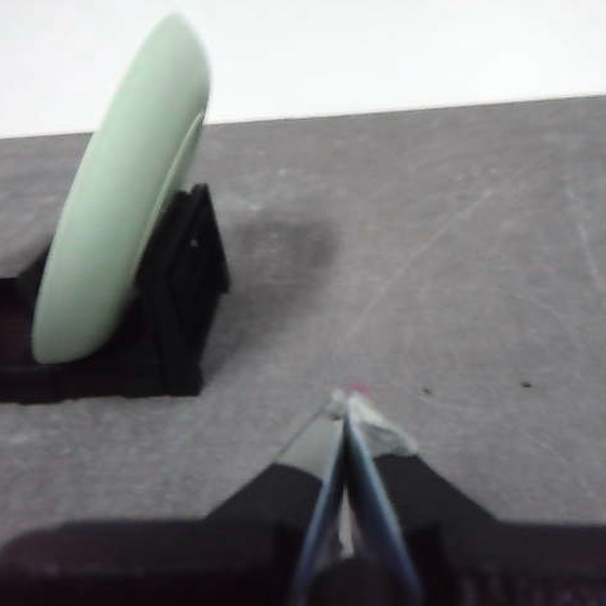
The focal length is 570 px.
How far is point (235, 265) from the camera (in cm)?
43.6
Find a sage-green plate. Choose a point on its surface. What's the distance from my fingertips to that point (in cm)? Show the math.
Where the fingertips would meet: pixel (346, 411), depth ≈ 13.4 cm
Sage-green plate: pixel (139, 154), depth ≈ 23.4 cm
Forward = object depth - fingertip depth = 23.4 - 13.4 = 10.0 cm
Right of the fingertips ≈ -8.5 cm
Down from the fingertips ≈ -8.6 cm
Total distance = sqrt(forward^2 + right^2 + down^2) = sqrt(10.0^2 + (-8.5)^2 + (-8.6)^2) = 15.7 cm
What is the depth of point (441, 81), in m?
0.710
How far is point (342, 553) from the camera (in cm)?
14.3
